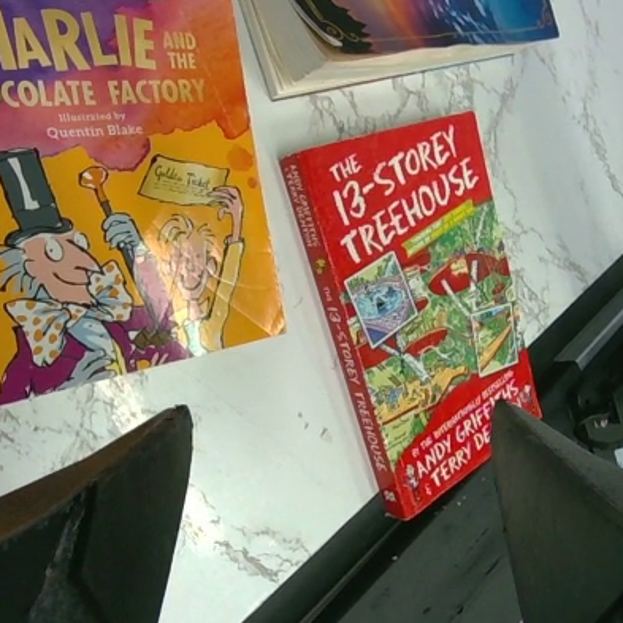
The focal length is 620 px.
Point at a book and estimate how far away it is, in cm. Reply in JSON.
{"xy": [395, 206], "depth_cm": 32.5}
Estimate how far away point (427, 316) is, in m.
0.340
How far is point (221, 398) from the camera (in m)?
0.280
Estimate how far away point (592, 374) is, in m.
0.464
